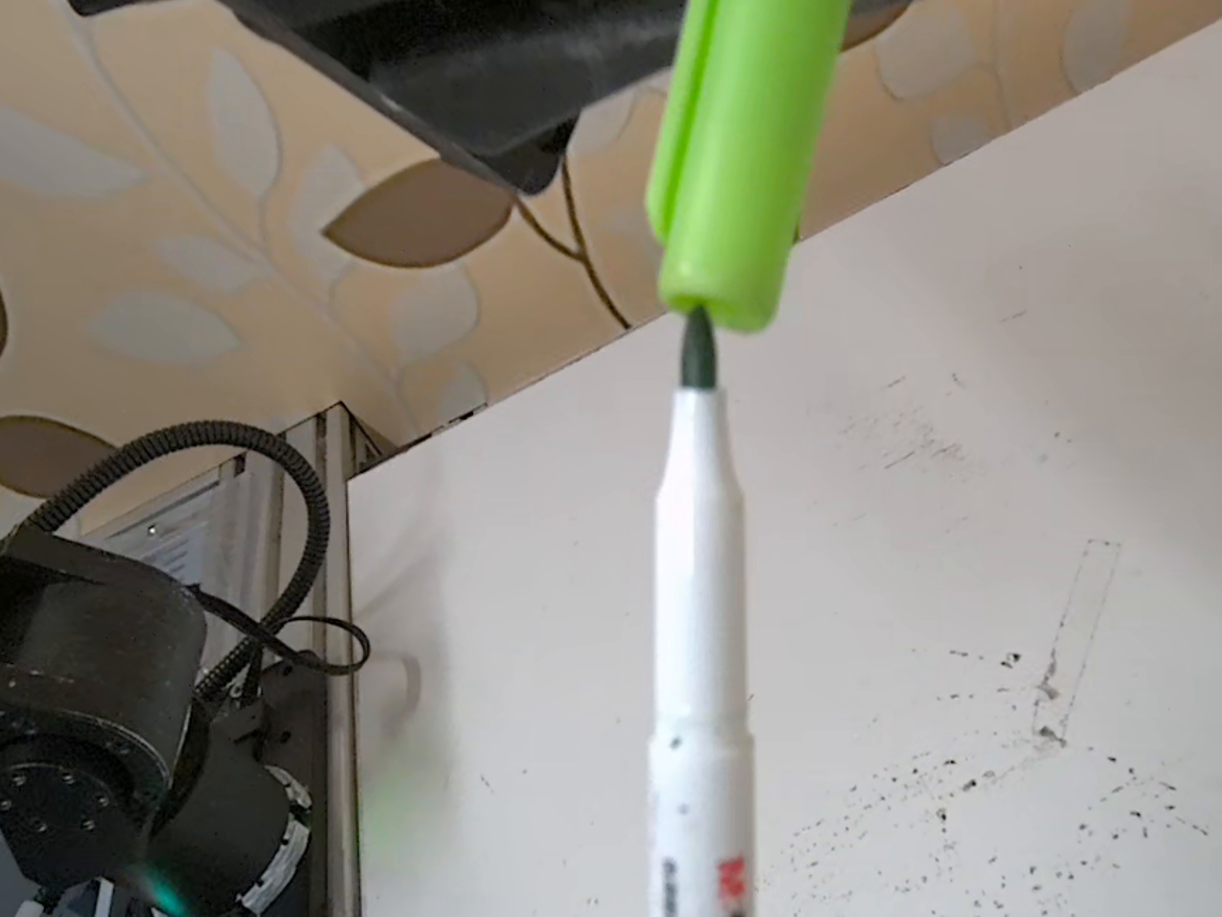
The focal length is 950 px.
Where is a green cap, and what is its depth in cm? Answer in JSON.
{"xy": [756, 84], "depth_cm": 8.1}
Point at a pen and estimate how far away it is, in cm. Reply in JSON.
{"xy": [704, 702], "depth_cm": 8.3}
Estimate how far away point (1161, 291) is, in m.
0.438
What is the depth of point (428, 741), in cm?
42.2
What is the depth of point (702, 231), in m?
0.083
